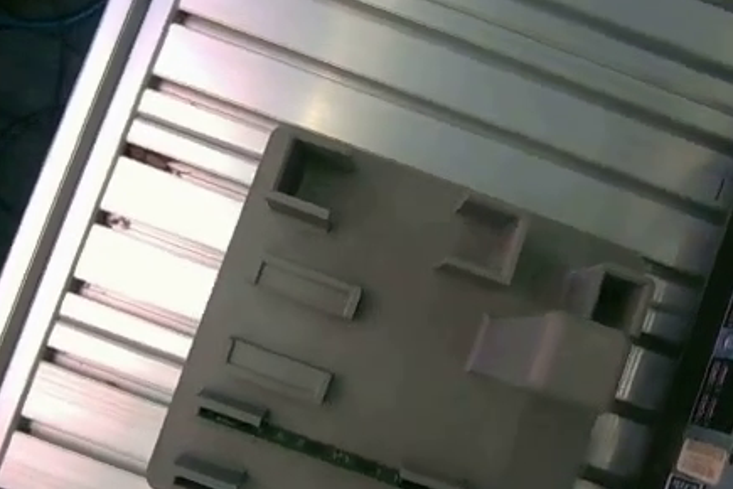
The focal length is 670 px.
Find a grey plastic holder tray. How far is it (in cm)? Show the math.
Location: (331, 400)
Endpoints: (210, 302), (586, 441)
Span in pixels = √((586 − 210)² + (441 − 302)²) = 401 px
Real span ≈ 21.5 cm
Distance from the camera = focal length × real span / span in pixels = 670 × 21.5 / 401 = 35.9 cm
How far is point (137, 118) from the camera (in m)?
0.366
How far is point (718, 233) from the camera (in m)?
0.370
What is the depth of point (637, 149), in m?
0.371
